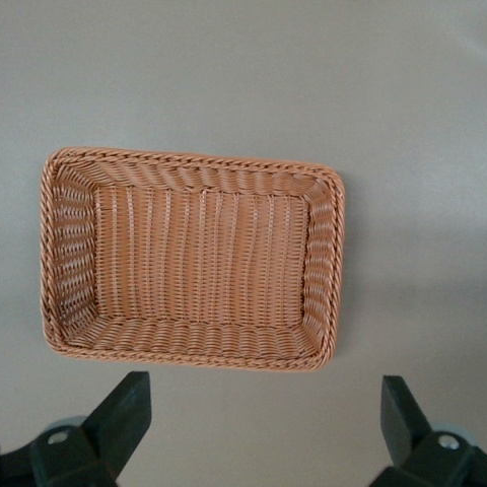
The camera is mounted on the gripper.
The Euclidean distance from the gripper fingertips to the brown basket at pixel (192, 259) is 0.370m.
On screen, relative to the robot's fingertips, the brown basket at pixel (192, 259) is higher.
